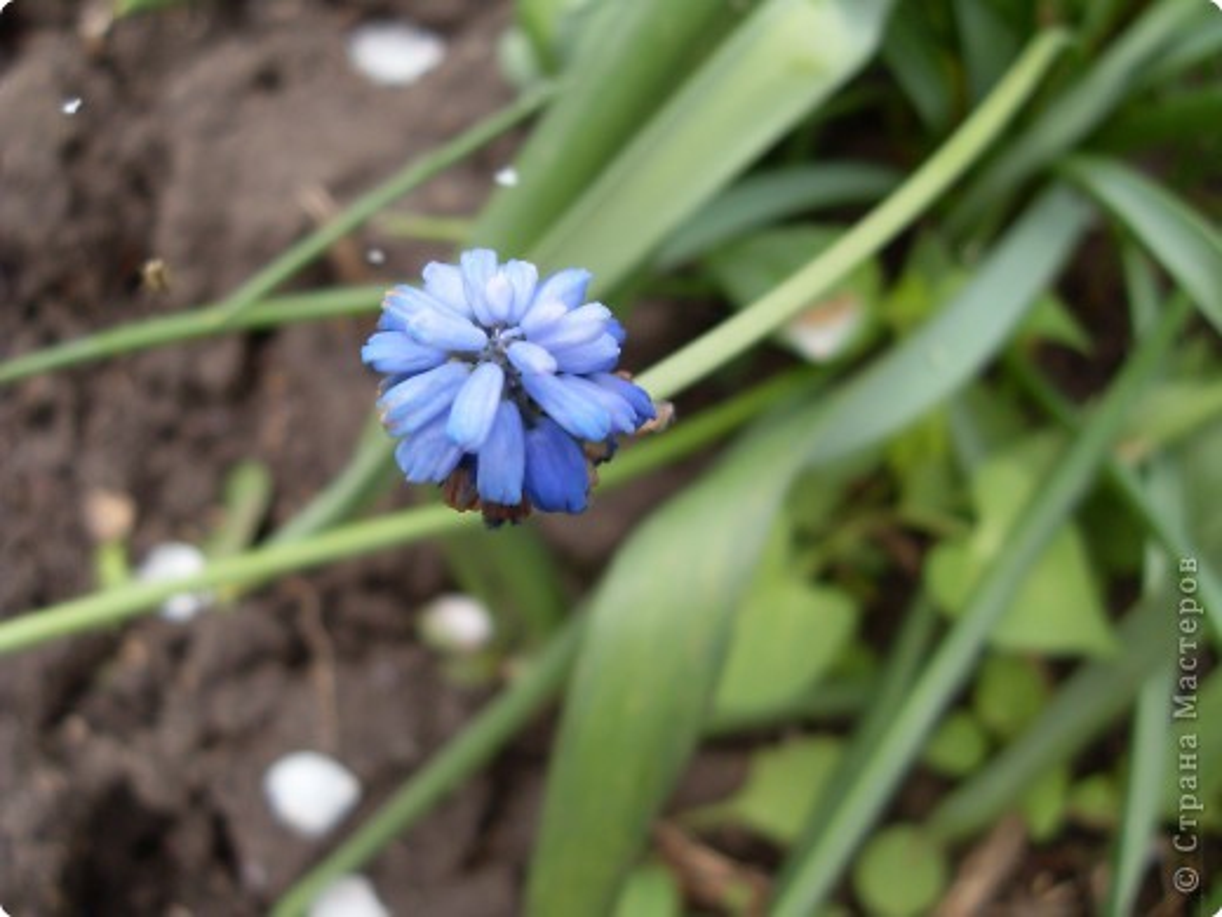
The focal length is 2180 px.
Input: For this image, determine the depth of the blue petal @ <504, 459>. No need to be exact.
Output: 0.17 m
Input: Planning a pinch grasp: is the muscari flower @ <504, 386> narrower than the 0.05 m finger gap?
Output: yes
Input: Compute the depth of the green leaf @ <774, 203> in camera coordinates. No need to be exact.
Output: 0.28 m
